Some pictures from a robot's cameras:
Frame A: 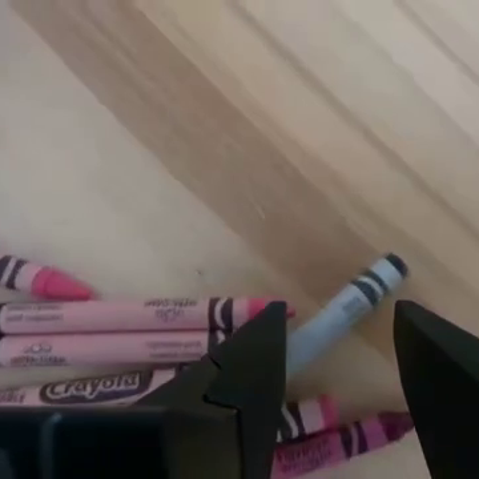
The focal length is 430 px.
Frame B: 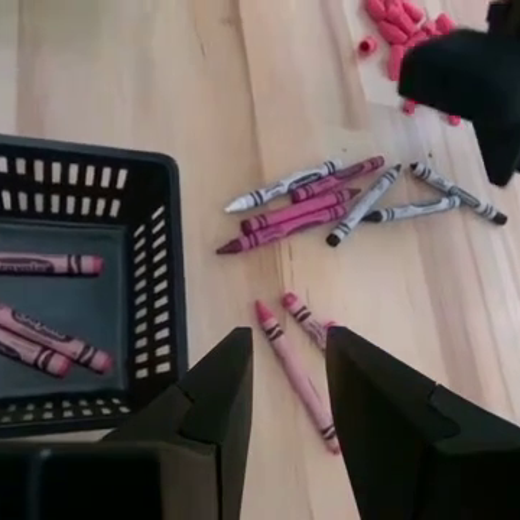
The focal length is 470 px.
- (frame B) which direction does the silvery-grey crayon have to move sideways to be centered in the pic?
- left
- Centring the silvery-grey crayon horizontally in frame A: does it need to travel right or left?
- left
